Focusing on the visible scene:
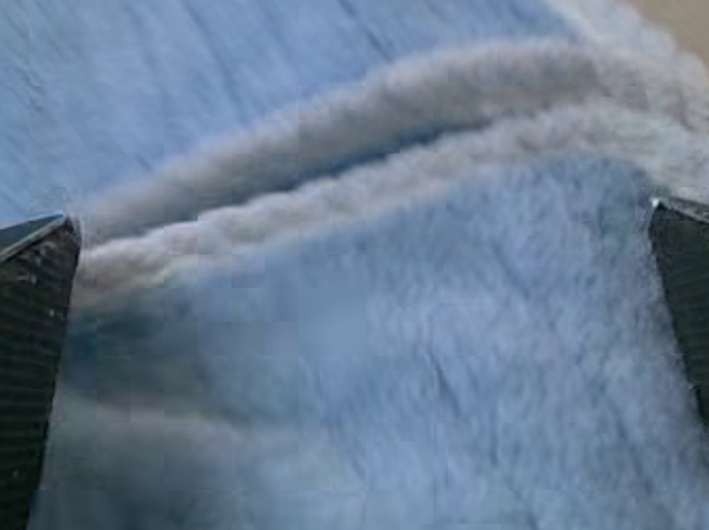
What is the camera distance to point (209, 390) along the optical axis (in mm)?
93

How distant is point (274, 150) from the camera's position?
109 millimetres

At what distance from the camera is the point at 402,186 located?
0.10 m

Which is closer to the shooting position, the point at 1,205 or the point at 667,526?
the point at 667,526

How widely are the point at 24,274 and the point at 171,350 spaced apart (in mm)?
22

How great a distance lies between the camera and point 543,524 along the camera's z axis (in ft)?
0.28

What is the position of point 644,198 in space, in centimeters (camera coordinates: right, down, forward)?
(3.4, -0.8, 10.0)

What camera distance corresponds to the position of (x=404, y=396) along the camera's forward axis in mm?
91

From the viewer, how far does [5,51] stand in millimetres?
141

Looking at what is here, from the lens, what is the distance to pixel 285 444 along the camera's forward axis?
0.294 feet

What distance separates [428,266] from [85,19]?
8.5 cm

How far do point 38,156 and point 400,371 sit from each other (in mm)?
67

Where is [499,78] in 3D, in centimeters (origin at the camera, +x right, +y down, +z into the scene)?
(1.9, -2.4, 10.9)

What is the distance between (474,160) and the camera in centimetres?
10.4

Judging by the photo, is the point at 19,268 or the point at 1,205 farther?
the point at 1,205

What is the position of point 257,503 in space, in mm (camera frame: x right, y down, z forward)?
(-10, 24, 87)

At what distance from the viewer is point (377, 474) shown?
3.43 inches

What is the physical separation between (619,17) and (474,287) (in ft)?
0.17

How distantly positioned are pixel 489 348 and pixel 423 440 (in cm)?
1.3

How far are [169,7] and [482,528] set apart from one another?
4.01 inches
